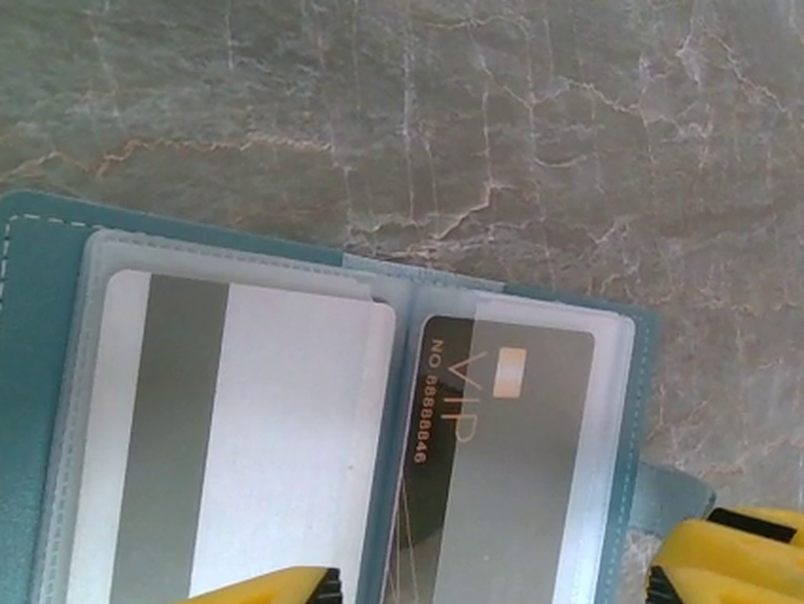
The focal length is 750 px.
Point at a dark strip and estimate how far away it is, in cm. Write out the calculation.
Location: (184, 320)
Edge pixels: (130, 447), (205, 457)
Apparent size = √((205 - 130)² + (457 - 447)²) = 76 px
True size ≈ 1.2 cm
Depth = focal length × true size / apparent size = 750 × 1.2 / 76 = 11.8 cm
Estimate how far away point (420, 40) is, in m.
0.152
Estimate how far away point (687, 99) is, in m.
0.214
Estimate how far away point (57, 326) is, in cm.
11.3
